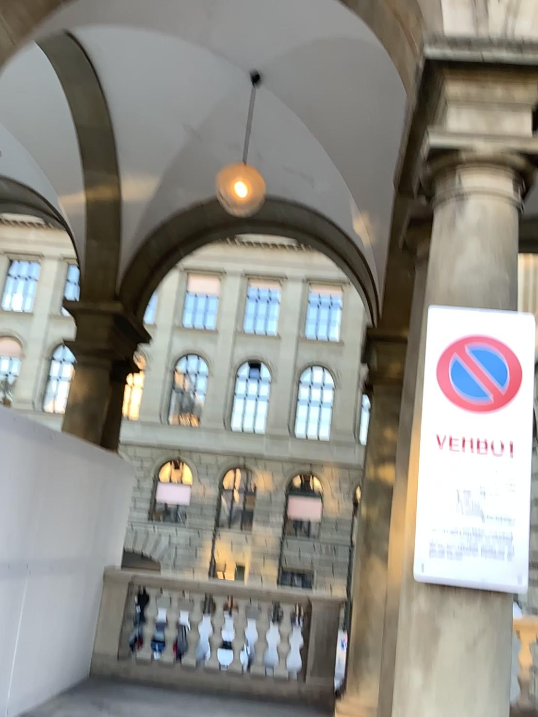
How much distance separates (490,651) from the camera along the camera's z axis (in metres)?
2.66

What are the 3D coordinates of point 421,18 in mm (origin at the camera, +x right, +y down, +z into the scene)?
(739, -1649, 3722)

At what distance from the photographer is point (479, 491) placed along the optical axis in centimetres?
280

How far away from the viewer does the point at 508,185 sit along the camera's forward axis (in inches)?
125

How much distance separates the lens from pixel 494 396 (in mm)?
2880

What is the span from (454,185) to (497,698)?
1.95 m

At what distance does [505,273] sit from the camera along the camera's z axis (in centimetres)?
310

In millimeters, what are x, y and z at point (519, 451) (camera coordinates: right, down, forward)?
(923, 341, 2847)

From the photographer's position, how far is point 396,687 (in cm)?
281

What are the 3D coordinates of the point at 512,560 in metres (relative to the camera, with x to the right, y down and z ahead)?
(0.86, 0.71, 2.74)

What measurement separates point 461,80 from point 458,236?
71 centimetres

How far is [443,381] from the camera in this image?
293 centimetres

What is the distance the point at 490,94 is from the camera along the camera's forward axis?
321 centimetres

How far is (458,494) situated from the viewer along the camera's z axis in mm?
2812
